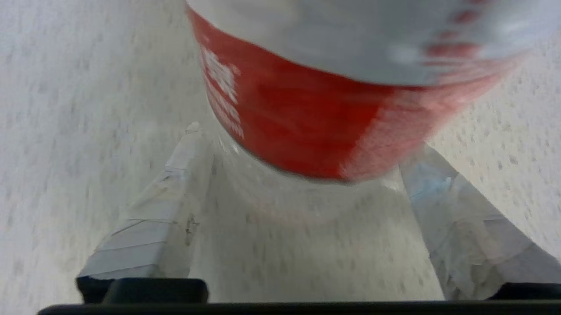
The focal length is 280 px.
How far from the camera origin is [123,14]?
168 millimetres

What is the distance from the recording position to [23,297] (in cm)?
11.6

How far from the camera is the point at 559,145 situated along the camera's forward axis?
0.15 meters

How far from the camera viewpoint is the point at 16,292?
116 mm
